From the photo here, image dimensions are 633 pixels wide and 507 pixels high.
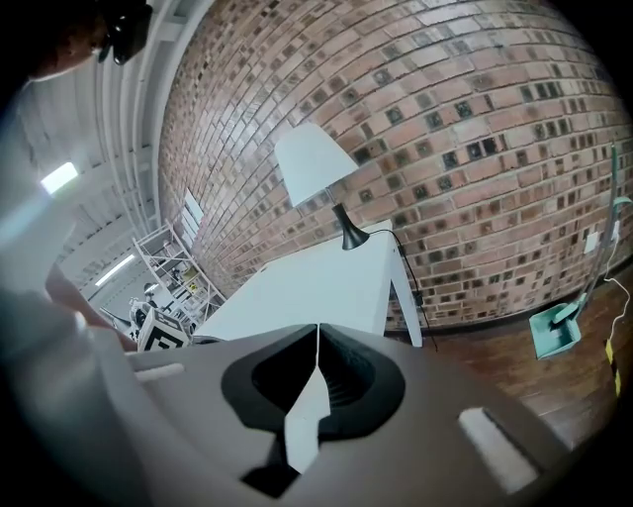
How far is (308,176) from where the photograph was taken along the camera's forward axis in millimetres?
327

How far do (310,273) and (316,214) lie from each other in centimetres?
27.1

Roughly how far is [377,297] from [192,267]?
2666 millimetres

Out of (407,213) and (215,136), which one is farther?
(215,136)

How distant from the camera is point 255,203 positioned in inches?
28.77

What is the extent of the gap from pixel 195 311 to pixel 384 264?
9.032 feet

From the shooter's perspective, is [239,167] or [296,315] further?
[239,167]

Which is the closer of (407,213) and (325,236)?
(407,213)

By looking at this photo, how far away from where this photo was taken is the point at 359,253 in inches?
15.83

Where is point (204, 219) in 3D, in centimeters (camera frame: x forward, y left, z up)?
(110.3, 99.4, 28.8)

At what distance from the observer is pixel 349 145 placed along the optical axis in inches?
16.15

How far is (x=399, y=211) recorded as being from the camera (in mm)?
459

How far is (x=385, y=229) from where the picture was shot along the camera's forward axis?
43.8cm

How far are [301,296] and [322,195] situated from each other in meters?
0.38

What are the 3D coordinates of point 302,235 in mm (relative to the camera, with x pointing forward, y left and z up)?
(711, 77, 82)

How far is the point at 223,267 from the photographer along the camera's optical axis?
148.4cm

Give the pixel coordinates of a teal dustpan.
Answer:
[553, 326]

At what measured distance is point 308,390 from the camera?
153 mm
